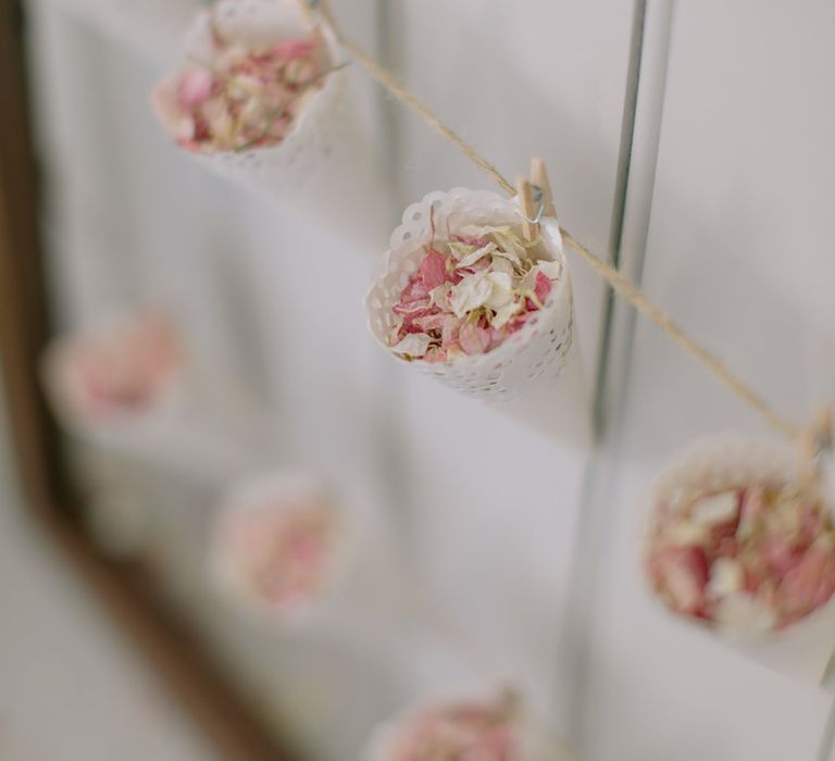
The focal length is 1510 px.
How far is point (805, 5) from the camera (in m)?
0.462
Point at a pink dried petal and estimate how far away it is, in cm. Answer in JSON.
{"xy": [682, 577], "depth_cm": 50.1}
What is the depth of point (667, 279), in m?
0.535
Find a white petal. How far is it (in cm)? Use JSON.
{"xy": [745, 614], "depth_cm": 48.7}
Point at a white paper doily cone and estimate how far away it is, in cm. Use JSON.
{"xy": [522, 345], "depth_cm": 47.1}
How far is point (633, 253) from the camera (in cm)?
53.6
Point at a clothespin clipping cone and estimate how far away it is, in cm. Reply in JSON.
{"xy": [535, 198], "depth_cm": 47.8}
